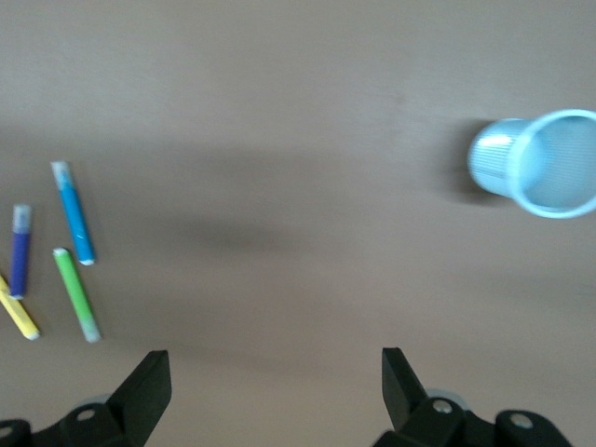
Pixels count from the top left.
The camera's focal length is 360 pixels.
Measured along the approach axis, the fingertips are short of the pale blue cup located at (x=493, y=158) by 182 millimeters.
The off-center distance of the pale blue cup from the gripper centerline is 193 millimeters to the right.
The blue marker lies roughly 394 millimeters from the fingertips.
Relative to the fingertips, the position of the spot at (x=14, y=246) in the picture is higher.
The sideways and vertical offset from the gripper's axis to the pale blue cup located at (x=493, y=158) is 193 millimeters to the right and 101 millimeters up.
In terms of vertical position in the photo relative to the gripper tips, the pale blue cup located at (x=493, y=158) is further up.
